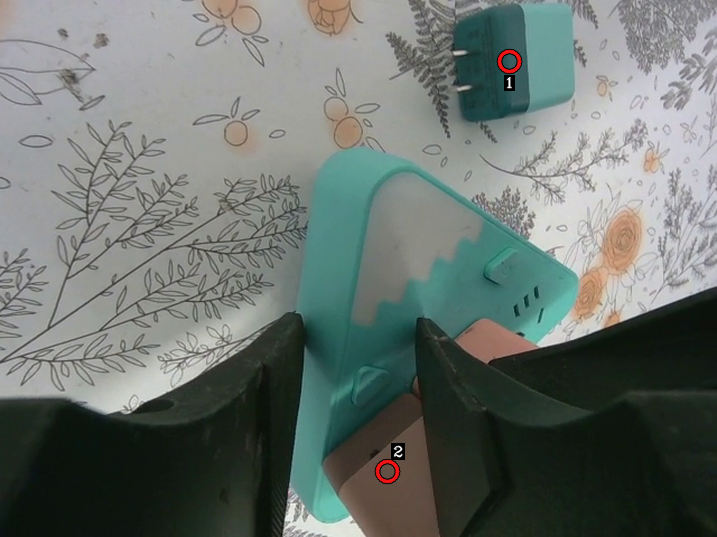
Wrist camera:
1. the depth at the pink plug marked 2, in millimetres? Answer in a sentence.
Judging by eye, the pink plug marked 2 is 136 mm from the camera.
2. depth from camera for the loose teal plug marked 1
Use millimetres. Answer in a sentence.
The distance between the lens and the loose teal plug marked 1 is 167 mm.
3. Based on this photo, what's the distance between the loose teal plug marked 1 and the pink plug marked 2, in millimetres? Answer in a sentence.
The vector from the loose teal plug marked 1 to the pink plug marked 2 has a length of 154 mm.
